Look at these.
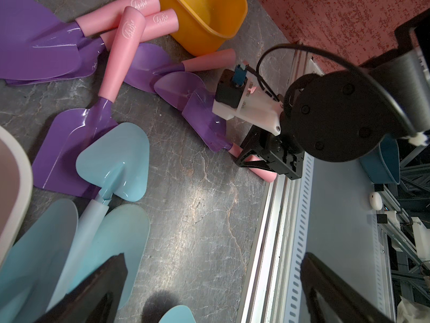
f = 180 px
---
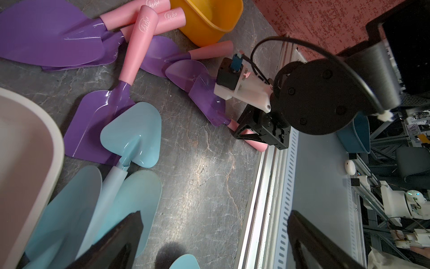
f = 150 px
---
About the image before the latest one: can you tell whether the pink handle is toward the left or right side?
left
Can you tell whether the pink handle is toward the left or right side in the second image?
left
